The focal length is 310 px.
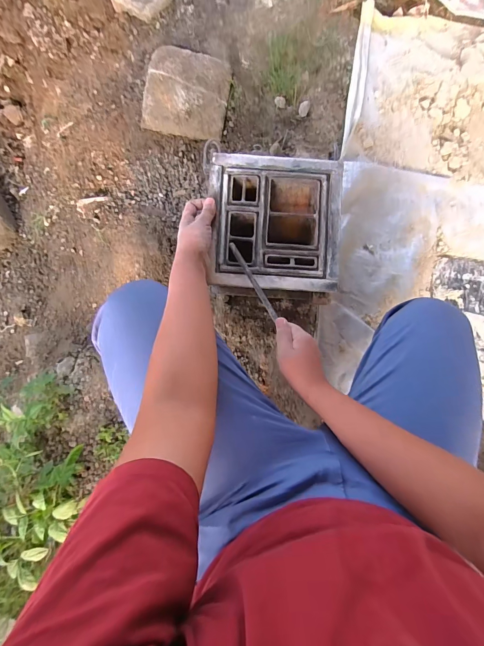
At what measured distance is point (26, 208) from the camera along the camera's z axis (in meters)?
0.942

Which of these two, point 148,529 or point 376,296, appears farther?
point 376,296

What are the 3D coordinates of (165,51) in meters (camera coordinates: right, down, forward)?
(-0.185, -0.656, 0.758)

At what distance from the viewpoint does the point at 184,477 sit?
26.5 centimetres

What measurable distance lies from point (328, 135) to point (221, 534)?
888 millimetres

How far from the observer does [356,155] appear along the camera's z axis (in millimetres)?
798

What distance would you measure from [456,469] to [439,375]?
0.617 ft

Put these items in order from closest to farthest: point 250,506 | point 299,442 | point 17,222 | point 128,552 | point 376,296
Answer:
1. point 128,552
2. point 250,506
3. point 299,442
4. point 376,296
5. point 17,222

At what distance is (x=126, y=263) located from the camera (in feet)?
2.493

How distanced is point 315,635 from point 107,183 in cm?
92.2

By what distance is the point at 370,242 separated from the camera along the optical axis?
78.8 cm

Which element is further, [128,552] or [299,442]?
[299,442]

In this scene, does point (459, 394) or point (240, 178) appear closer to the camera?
point (459, 394)

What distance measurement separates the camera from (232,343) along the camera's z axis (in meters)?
0.776

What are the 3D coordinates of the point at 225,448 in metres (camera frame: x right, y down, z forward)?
(-0.023, 0.169, 0.424)

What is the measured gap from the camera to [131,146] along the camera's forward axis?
79.8cm

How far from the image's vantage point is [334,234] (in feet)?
1.862

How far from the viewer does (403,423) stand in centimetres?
50.5

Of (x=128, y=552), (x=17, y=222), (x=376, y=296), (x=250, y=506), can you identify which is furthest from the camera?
(x=17, y=222)

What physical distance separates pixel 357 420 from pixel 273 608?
27.4cm

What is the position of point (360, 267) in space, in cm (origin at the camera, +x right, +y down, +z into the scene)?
(29.5, -13.7, 78.3)

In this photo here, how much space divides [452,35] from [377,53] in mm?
216

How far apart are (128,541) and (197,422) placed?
0.128m
